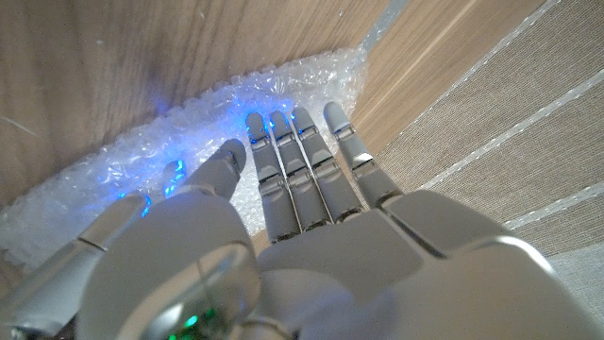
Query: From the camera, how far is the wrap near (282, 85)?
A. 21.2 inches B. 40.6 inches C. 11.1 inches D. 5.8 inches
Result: D
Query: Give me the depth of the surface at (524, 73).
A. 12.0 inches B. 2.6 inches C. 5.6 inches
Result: A
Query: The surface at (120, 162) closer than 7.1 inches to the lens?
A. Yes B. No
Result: A
